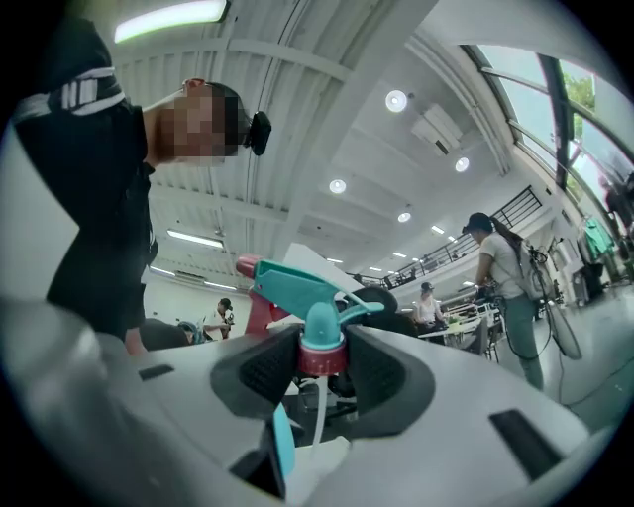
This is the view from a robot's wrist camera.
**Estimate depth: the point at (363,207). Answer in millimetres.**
5555 millimetres

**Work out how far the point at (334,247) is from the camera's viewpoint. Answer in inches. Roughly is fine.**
275 inches

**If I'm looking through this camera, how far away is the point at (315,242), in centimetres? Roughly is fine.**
672 centimetres

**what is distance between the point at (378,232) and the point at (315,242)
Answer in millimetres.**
2867 millimetres

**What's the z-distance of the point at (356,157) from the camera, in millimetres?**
3999 millimetres

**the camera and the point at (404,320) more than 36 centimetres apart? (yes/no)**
Yes

